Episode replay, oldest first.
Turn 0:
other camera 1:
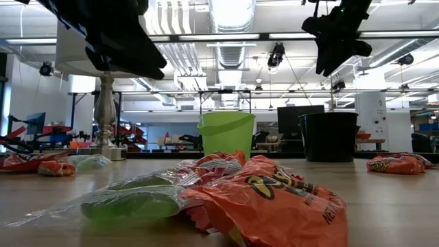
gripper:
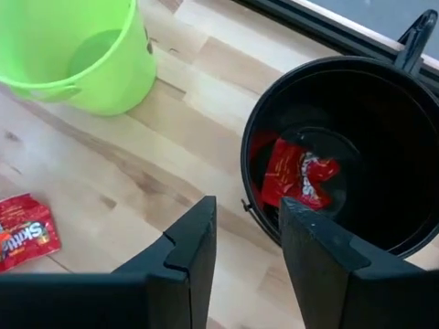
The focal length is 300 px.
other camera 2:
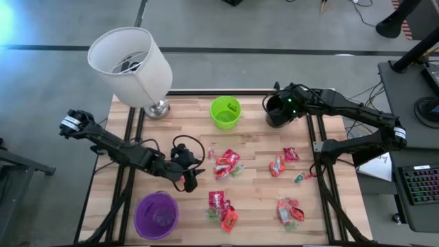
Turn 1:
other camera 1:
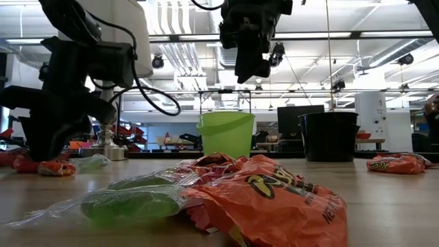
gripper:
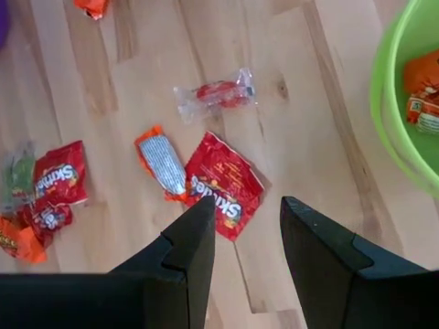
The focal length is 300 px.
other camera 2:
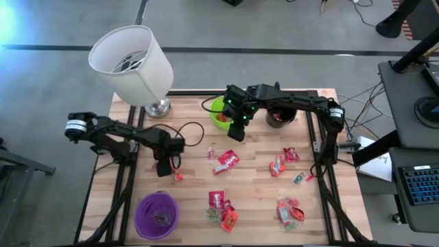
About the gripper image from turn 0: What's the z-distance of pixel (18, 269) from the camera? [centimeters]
32.3
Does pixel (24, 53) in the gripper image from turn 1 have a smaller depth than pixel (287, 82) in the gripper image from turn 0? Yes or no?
no
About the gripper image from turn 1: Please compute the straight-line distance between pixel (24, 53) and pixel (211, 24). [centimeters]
24.6
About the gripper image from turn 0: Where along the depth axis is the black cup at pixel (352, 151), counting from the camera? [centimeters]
30.6
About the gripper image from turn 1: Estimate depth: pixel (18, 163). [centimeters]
36.6
